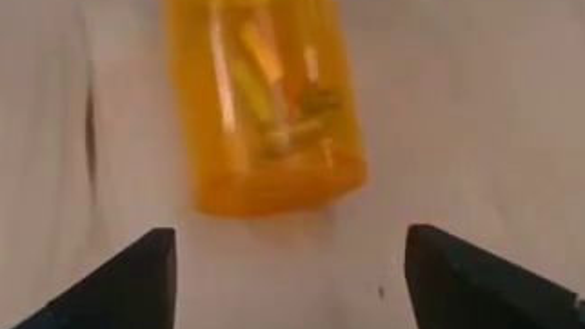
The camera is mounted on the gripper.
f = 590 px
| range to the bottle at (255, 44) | 12.0 cm |
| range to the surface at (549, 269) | 14.9 cm |
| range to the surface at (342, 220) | 14.7 cm |
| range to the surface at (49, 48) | 15.4 cm |
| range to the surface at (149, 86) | 15.3 cm |
